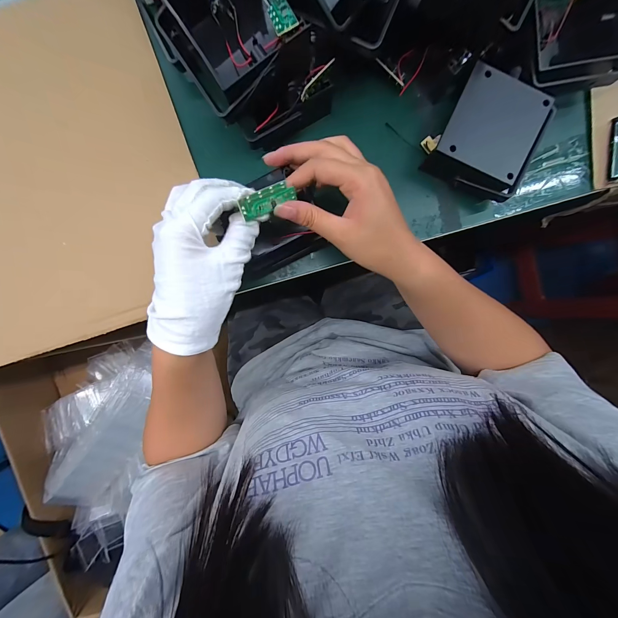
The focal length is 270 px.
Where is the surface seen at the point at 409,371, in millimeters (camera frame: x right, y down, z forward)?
(102, 64, 272)

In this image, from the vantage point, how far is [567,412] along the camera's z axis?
0.719 feet

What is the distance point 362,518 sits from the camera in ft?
0.600

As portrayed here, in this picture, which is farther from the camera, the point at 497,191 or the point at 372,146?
the point at 372,146

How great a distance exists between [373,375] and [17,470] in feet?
2.590

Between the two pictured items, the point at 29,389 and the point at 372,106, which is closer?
the point at 372,106

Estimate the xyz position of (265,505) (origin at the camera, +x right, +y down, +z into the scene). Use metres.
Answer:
(-0.030, 0.137, 0.187)

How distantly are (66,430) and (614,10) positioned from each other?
1.019m

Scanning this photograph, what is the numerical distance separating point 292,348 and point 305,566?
0.280 m

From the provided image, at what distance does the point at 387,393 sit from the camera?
0.249m

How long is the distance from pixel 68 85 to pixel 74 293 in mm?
244

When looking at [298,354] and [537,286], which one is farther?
[537,286]

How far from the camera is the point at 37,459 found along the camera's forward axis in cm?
59.9

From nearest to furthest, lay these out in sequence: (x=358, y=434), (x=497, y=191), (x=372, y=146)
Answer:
1. (x=358, y=434)
2. (x=497, y=191)
3. (x=372, y=146)

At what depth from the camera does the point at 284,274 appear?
11.60 inches

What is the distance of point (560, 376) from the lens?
254 millimetres

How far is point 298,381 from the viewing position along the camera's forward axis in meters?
0.318

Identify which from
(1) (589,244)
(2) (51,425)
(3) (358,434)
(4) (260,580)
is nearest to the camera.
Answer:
(4) (260,580)

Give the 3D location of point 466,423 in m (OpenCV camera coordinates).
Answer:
(0.126, 0.091, 0.214)

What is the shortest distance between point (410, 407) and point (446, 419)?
2.8cm

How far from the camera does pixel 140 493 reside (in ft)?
0.906

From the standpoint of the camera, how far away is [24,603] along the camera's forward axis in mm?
648

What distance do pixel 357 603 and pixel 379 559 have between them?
26mm
